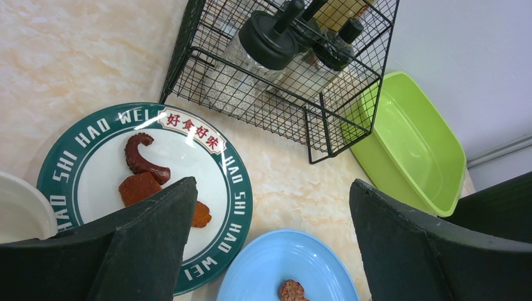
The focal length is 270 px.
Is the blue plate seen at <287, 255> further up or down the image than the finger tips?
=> Down
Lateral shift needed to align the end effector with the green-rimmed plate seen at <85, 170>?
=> Left: 0.171 m
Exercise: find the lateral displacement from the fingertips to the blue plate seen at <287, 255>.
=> Right: 0.020 m
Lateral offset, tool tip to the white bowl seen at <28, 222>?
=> Left: 0.176 m
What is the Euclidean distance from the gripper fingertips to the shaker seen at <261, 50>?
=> Roughly 0.169 m
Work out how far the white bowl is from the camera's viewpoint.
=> Roughly 0.195 m
